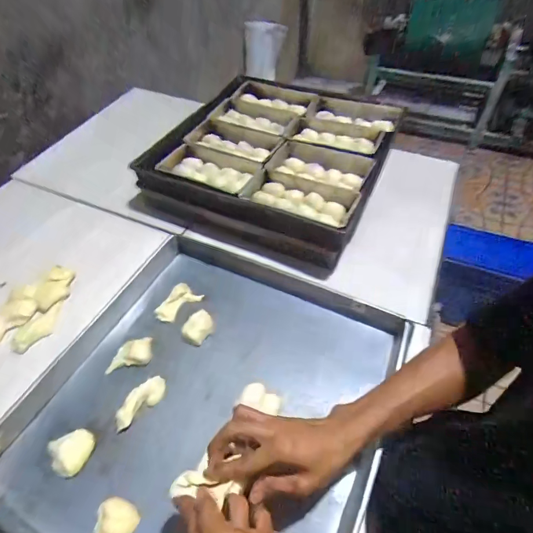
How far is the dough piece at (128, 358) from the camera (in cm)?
54.3
